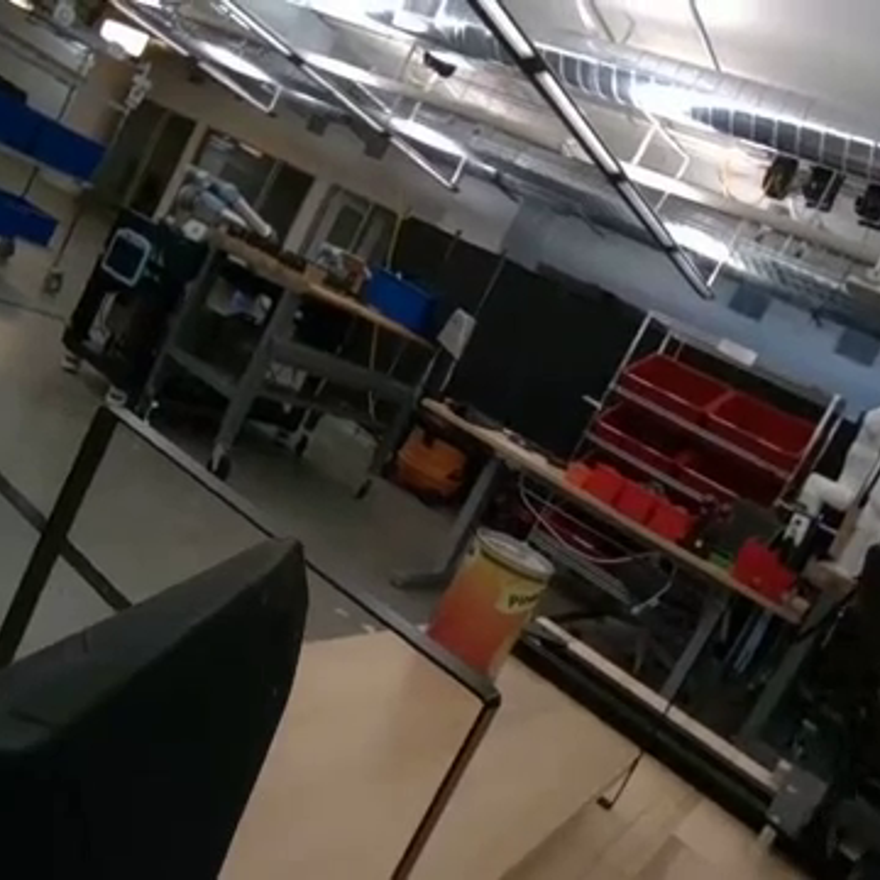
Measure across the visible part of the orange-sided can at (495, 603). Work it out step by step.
Physical span ≈ 6.3 cm
Edges: (453, 581), (527, 620)
Span in pixels = √((527 − 453)² + (620 − 581)²) = 84 px
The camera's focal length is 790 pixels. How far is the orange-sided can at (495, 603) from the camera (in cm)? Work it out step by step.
Depth = focal length × physical span ÷ span in pixels = 790 × 6.3 ÷ 84 = 59.2 cm
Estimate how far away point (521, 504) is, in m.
3.91
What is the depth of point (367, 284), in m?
4.03
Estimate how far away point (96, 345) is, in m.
3.92
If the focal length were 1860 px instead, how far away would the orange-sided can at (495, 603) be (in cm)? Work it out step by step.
Depth = focal length × physical span ÷ span in pixels = 1860 × 6.3 ÷ 84 = 139.5 cm
